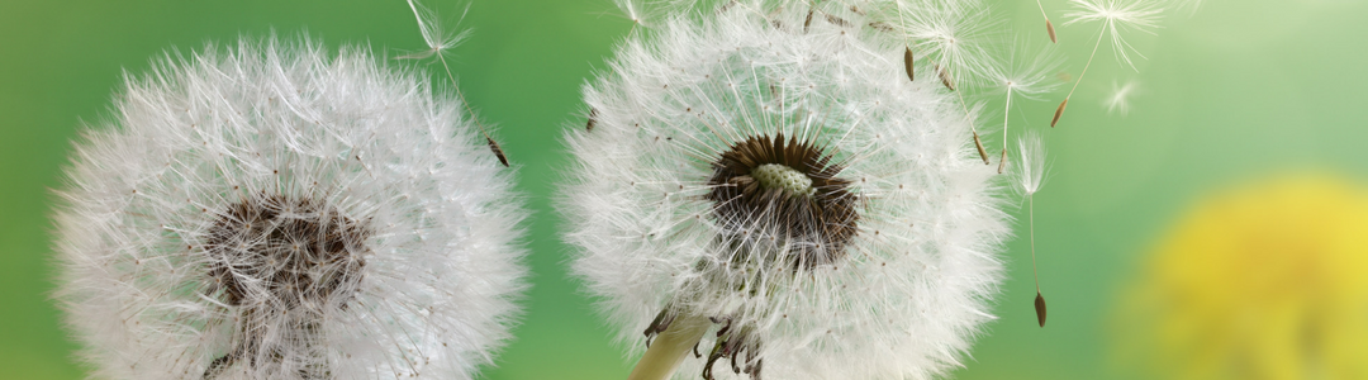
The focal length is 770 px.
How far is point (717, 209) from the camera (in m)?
0.06
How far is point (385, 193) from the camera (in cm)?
6.1
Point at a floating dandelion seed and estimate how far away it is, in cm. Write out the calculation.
Pixel: (1029, 189)
Edges: (1029, 132), (1040, 326)
Span in the image = √((1040 − 1029)² + (326 − 132)²) = 194 px
Real span ≈ 1.8 cm
Depth = focal length × real span / span in the image = 770 × 1.8 / 194 = 7.1 cm
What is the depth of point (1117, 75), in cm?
8.1
